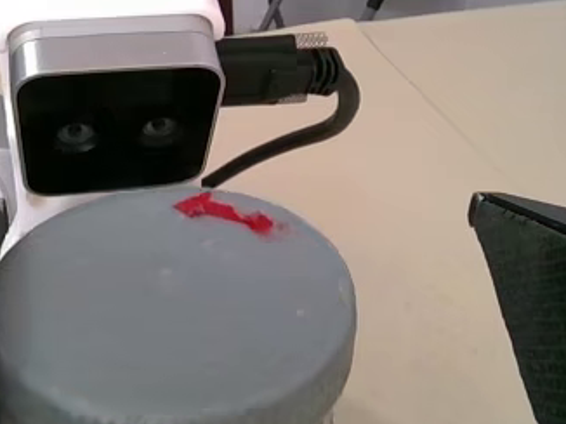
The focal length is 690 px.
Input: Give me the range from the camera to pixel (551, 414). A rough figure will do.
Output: Approximately 9 centimeters.
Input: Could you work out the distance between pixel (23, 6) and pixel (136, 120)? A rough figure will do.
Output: Approximately 3 centimeters.
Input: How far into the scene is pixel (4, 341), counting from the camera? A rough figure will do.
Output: Approximately 7 centimeters.
